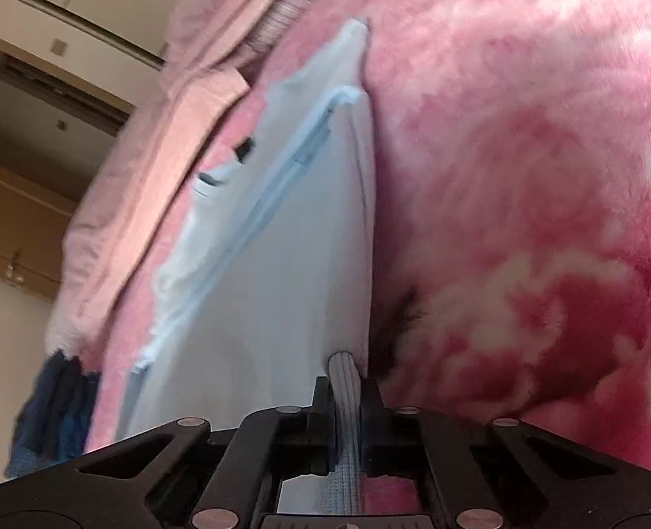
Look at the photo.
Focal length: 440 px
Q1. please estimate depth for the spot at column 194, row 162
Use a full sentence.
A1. The spot at column 194, row 162 is at a depth of 871 millimeters.

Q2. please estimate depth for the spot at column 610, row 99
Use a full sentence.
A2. The spot at column 610, row 99 is at a depth of 160 millimeters.

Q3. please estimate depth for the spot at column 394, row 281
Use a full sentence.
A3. The spot at column 394, row 281 is at a depth of 233 millimeters.

